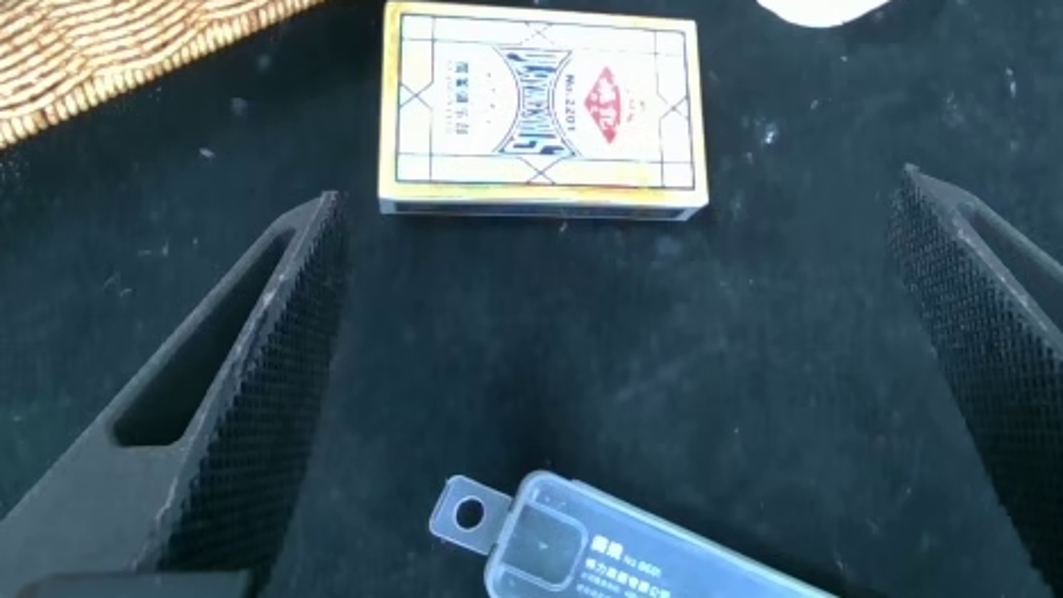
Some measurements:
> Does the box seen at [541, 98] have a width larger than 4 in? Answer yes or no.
No.
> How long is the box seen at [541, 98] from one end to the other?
9.4 cm.
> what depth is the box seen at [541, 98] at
21.7 cm.
